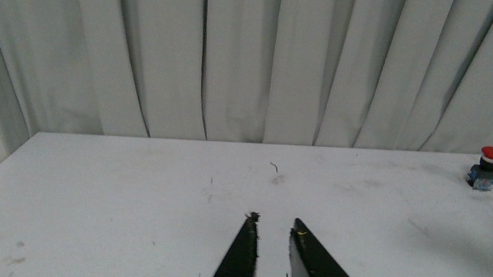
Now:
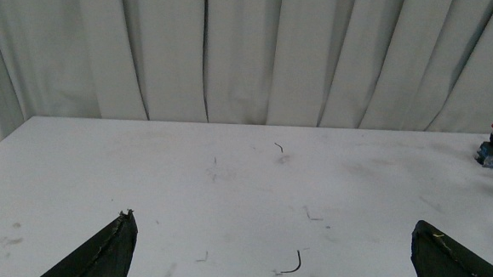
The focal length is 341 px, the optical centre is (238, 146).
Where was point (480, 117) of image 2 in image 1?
[472, 139]
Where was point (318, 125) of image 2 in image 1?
[313, 144]
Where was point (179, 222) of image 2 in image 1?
[174, 243]
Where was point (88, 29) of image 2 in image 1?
[91, 52]
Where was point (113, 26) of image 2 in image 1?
[115, 50]
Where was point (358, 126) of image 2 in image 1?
[352, 145]
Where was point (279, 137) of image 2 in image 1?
[275, 156]
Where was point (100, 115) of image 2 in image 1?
[102, 132]
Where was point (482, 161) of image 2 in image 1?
[472, 184]
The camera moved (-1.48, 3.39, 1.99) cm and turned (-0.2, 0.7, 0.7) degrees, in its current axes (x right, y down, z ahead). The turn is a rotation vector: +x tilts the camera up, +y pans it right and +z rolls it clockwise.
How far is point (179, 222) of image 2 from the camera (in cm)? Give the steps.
Same point in image 1: (174, 243)
Lens distortion: small
With the camera's turn undone = (174, 243) rotated by (0.2, -0.7, -0.7) degrees = (171, 243)
Parallax in y = 243 - 222 = 21 px
Pixels from centre = 243 - 146 = 97 px
Depth = (focal length * move down - pixels from centre * move ahead) / parallax = (341 * 3.39 - 97 * 1.99) / 21 = (1155.99 - 193.03) / 21 = 962.96 / 21 = 45.9 cm
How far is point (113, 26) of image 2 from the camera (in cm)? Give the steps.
Same point in image 1: (115, 50)
Lens distortion: small
With the camera's turn undone = (115, 50) rotated by (0.2, -0.7, -0.7) degrees = (109, 50)
Parallax in y = 50 - 26 = 24 px
Pixels from centre = 50 - 146 = -96 px
Depth = (focal length * move down - pixels from centre * move ahead) / parallax = (341 * 3.39 - (-96) * 1.99) / 24 = (1155.99 - (-191.04)) / 24 = 1347.03 / 24 = 56.1 cm
